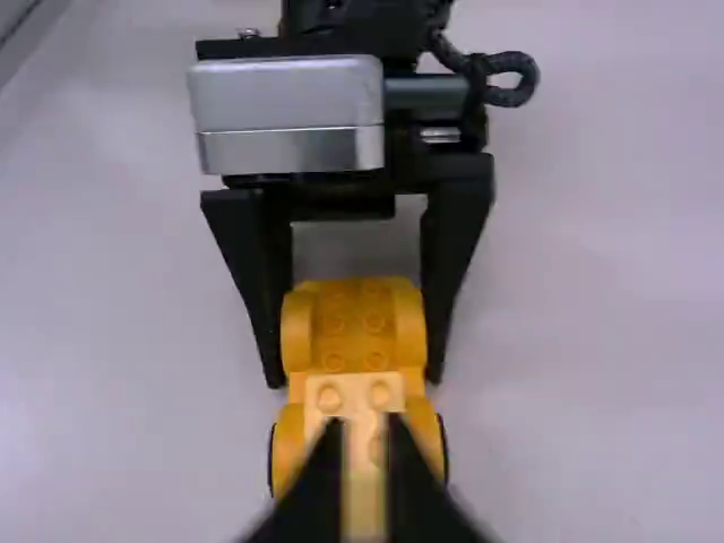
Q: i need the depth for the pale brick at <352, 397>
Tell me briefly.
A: The distance between the lens and the pale brick at <352, 397> is 5.0 in.
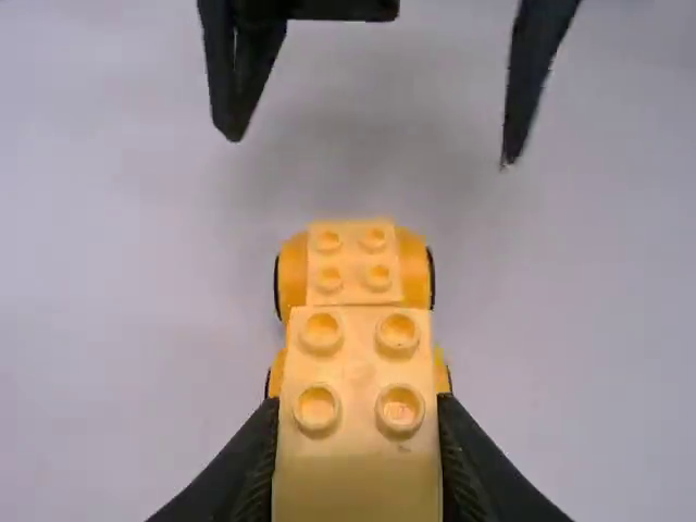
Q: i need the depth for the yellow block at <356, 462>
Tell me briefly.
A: The distance between the lens and the yellow block at <356, 462> is 3.2 in.
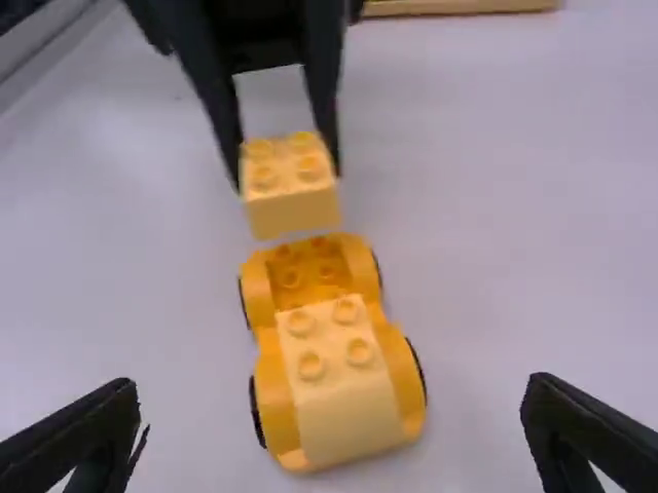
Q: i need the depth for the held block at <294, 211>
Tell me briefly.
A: The distance between the lens and the held block at <294, 211> is 5.5 in.
